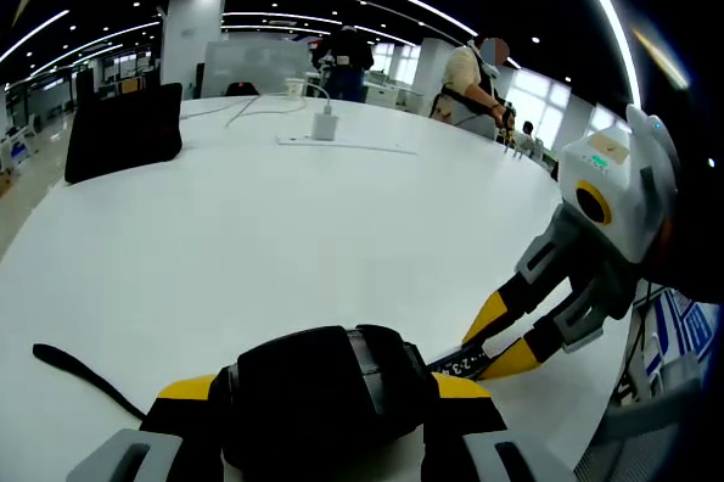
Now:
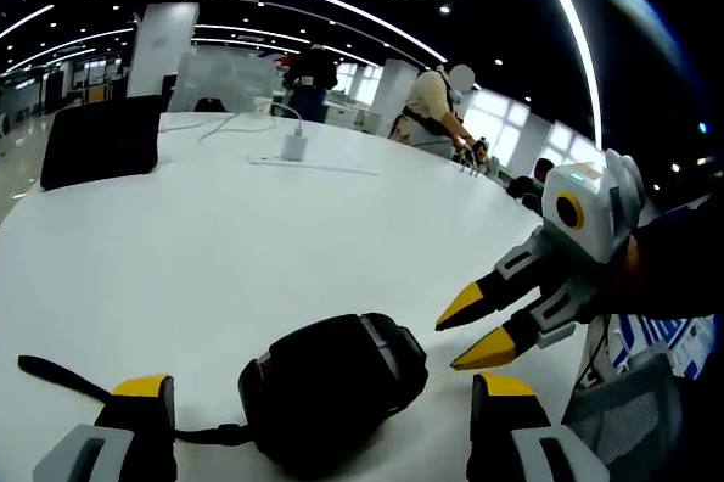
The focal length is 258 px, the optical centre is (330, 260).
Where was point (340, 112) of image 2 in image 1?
[380, 92]
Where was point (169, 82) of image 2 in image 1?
[201, 69]
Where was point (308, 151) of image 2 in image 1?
[339, 130]
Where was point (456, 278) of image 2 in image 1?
[493, 267]
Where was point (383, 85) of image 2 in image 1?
[423, 65]
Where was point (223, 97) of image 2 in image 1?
[255, 81]
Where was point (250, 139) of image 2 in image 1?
[280, 120]
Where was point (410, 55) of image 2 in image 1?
[446, 33]
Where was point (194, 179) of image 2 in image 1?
[218, 163]
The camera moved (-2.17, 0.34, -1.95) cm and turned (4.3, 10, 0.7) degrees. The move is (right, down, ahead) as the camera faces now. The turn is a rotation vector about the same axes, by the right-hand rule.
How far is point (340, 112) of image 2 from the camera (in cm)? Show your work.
Same point in image 1: (380, 92)
Lens distortion: too large to triangulate
Estimated depth: about 316.2 cm
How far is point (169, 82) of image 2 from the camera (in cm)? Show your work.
Same point in image 1: (201, 69)
Lens distortion: too large to triangulate
Estimated depth: about 290.5 cm
